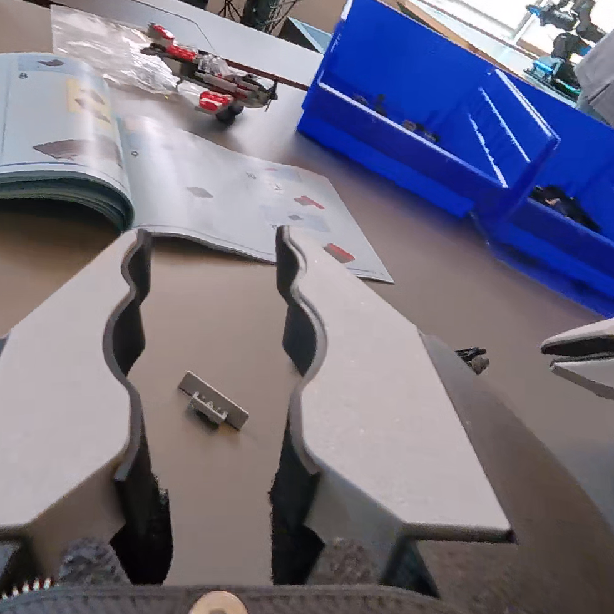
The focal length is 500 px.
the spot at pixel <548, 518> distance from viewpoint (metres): 0.072
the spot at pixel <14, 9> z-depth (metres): 0.370
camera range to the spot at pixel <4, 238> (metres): 0.211
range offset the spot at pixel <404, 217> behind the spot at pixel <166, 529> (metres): 0.299
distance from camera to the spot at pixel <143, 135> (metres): 0.317
